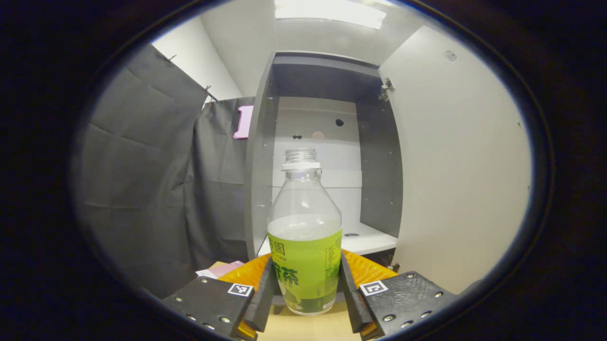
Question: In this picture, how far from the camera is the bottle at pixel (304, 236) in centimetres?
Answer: 8.3

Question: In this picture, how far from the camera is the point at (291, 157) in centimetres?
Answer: 10.8

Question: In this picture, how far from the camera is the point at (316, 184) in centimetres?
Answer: 10.5

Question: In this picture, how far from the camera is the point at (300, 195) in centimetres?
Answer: 9.9

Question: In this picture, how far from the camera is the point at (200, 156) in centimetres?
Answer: 61.8

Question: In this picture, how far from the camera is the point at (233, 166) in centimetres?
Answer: 64.7

